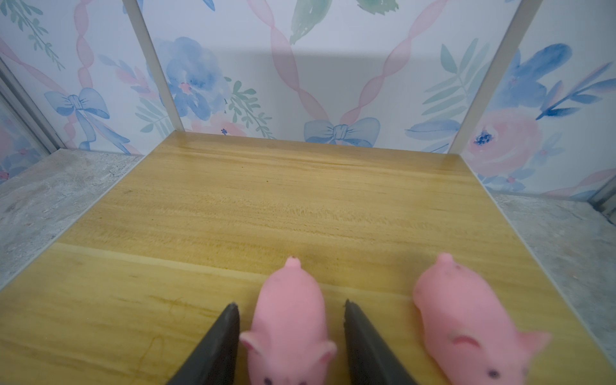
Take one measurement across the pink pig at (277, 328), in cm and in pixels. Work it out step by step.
Actual size ≈ 3.2 cm
Opposite edges: (239, 338), (325, 316)
Apparent size = √((325 - 239)² + (338 - 316)²) = 89 px
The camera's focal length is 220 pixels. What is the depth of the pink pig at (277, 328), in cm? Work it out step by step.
Depth = focal length · actual size / apparent size = 220 · 3.2 / 89 = 7.9 cm
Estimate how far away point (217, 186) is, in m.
0.171
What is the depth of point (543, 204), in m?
0.391
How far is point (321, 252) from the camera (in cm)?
12.9
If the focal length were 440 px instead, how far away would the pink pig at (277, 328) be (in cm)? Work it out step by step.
Depth = focal length · actual size / apparent size = 440 · 3.2 / 89 = 15.8 cm
